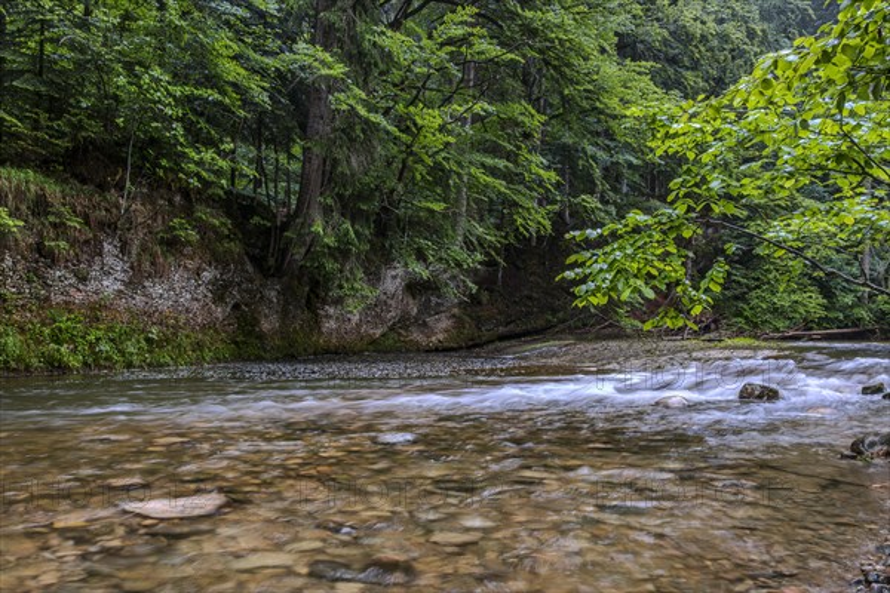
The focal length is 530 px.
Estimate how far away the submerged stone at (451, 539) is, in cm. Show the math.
Endpoints: (429, 537), (480, 538)
True size ≈ 21.2 cm
Size in the image = √((480 - 429)² + (538 - 537)²) = 51 px
Distance = focal length · true size / size in the image = 530 · 21.2 / 51 = 220.3 cm
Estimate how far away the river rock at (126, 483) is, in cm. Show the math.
Endpoints: (105, 485), (147, 480)
True size ≈ 22.5 cm
Size in the image = √((147 - 105)² + (485 - 480)²) = 42 px
Distance = focal length · true size / size in the image = 530 · 22.5 / 42 = 283.9 cm
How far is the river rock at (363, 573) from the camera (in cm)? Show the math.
Endpoints: (308, 571), (415, 571)
True size ≈ 38.6 cm
Size in the image = 415 - 308 = 107 px
Distance = focal length · true size / size in the image = 530 · 38.6 / 107 = 191.2 cm
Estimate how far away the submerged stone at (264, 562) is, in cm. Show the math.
Endpoints: (233, 562), (296, 558)
True size ≈ 23.5 cm
Size in the image = √((296 - 233)² + (562 - 558)²) = 63 px
Distance = focal length · true size / size in the image = 530 · 23.5 / 63 = 197.7 cm
